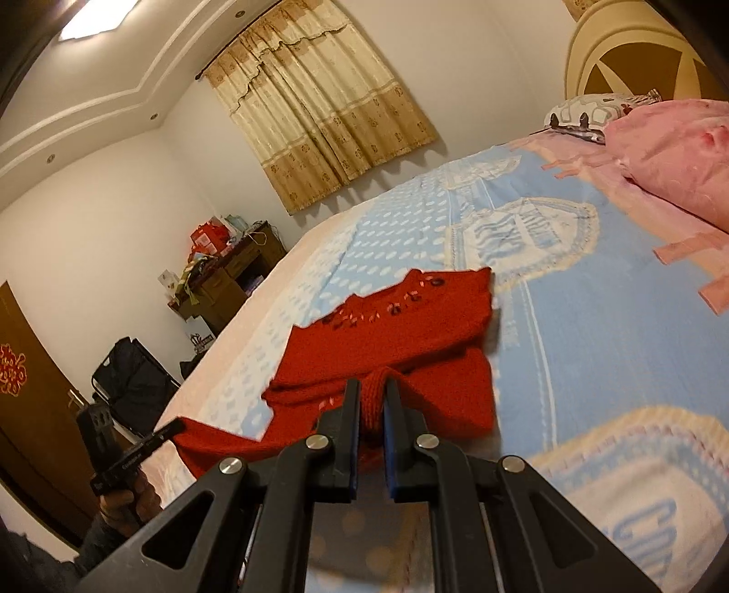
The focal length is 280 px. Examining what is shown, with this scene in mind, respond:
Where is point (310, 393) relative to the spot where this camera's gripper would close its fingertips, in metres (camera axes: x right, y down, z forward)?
(-0.089, 0.086, 0.286)

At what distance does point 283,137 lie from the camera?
203.1 cm

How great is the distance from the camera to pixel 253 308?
3.340 feet

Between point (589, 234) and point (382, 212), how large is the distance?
80.5 cm

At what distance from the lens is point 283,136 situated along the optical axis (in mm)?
2027

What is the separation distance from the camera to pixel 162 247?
80.64 inches

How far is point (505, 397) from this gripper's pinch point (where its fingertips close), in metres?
0.176

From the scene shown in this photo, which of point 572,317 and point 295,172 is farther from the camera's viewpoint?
point 295,172

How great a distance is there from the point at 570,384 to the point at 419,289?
0.328 meters

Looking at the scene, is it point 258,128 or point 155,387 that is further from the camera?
point 258,128

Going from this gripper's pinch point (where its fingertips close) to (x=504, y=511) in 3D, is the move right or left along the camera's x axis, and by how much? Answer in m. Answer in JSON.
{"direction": "right", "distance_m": 0.035}

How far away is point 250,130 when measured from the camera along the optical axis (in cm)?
202.4

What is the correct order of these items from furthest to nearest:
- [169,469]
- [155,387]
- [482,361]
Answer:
1. [155,387]
2. [169,469]
3. [482,361]

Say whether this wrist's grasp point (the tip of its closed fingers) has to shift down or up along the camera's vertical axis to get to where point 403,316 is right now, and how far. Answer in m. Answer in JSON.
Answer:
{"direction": "up", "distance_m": 0.033}

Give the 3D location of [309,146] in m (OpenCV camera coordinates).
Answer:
(-0.500, -1.434, 2.053)

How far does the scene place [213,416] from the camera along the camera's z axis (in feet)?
1.781

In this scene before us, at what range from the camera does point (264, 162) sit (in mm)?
2214

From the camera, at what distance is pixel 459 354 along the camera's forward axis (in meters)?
0.319

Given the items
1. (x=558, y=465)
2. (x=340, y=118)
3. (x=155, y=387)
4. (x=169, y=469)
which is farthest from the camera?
(x=340, y=118)

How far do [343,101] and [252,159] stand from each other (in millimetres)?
1082

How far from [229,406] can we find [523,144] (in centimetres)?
143.6

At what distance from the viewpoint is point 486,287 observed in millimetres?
395

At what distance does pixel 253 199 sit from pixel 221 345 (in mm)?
2202

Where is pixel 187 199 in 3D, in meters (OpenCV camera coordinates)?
(-1.948, -1.243, 2.392)

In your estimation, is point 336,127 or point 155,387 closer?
point 155,387

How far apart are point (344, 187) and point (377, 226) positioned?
5.295 feet

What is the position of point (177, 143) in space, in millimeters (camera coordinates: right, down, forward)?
(-2176, -1953, 2207)
